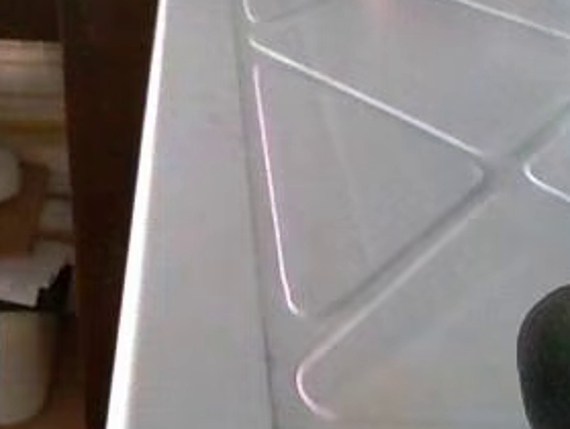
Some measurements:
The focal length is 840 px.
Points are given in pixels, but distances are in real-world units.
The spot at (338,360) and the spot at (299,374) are 0.9 cm apart.
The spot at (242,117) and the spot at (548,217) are 8.7 cm apart.
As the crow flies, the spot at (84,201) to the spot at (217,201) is 40.2 cm.
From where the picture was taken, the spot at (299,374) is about 15.1 cm away.
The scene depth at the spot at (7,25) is 51.1 cm.
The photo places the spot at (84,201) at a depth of 58.3 cm.
